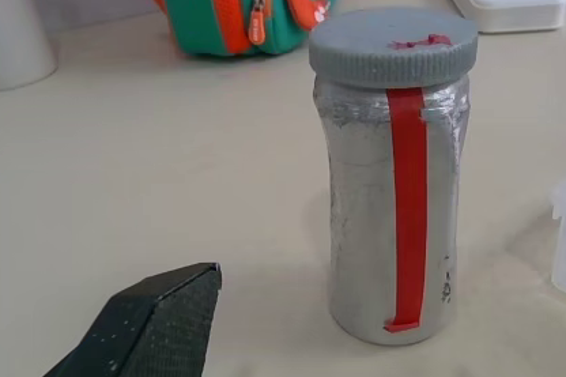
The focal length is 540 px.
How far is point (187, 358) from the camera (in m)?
0.085
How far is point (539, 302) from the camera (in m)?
0.219
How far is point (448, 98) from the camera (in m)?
0.159
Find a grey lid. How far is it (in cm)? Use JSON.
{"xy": [370, 48], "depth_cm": 15.2}
